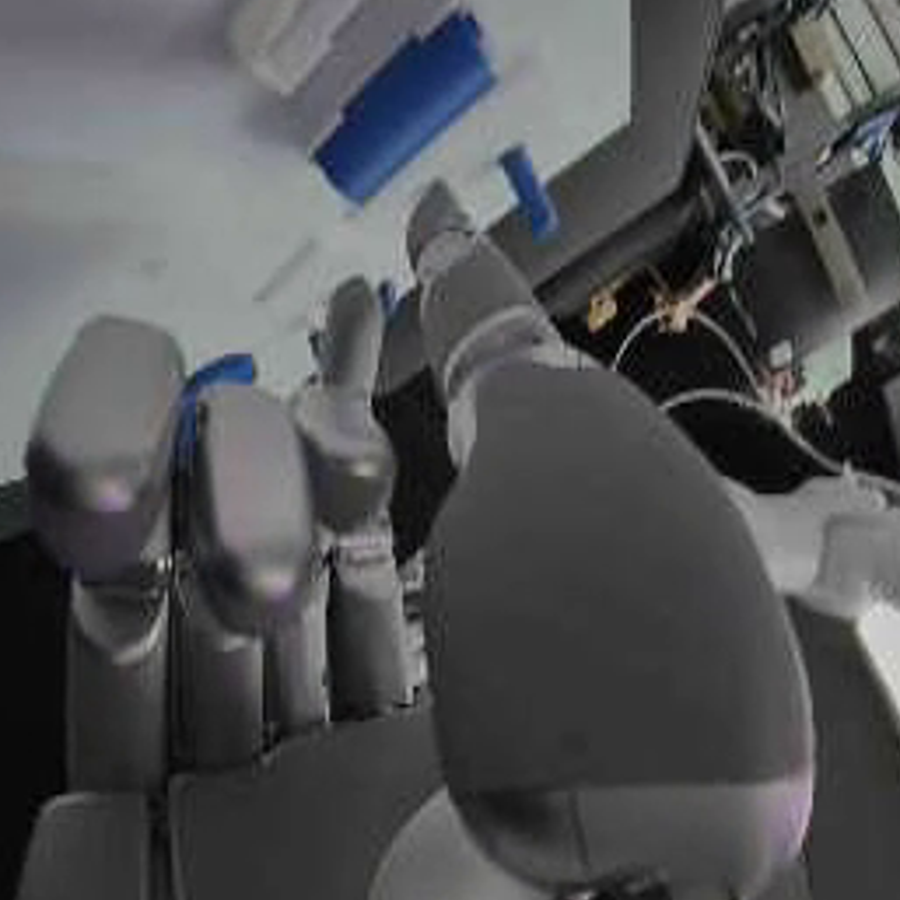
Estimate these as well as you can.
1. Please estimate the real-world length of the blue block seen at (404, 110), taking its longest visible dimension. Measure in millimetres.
61 mm
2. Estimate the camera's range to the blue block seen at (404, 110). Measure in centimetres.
13 cm
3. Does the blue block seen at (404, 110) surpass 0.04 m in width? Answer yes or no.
No
